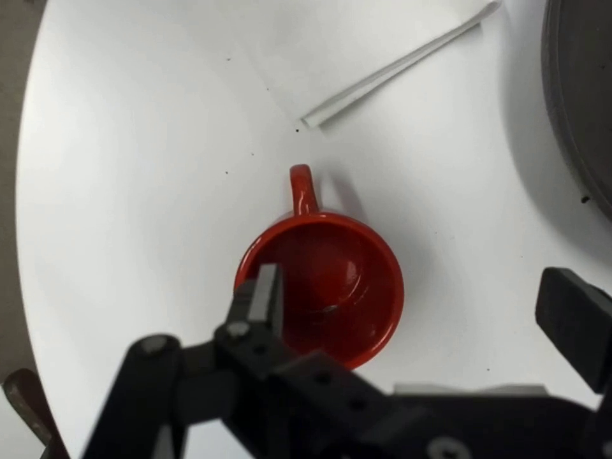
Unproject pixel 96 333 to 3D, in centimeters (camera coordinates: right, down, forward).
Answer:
(-14.7, 7.3, 33.4)

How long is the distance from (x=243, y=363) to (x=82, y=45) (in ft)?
0.92

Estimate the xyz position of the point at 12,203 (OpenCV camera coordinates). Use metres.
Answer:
(-0.628, -0.057, 1.023)

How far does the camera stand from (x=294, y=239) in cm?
30.0

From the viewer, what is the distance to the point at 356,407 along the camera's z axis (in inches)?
3.31

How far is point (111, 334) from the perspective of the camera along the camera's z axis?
33.4 centimetres

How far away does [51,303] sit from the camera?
0.33 m

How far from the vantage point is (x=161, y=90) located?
1.009ft

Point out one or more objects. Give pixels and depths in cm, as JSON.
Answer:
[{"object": "cup", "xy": [332, 281], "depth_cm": 30.9}]

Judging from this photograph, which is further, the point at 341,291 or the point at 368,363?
the point at 368,363

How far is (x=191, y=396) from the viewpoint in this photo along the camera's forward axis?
0.11m

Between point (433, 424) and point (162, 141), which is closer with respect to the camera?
point (433, 424)

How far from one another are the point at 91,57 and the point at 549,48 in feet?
0.91

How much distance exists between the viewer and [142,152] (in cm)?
31.4

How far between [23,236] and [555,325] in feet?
1.06

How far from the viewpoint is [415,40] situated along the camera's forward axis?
0.29 m

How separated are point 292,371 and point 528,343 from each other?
0.979 ft

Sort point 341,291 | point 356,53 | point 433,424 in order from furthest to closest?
point 341,291 > point 356,53 > point 433,424
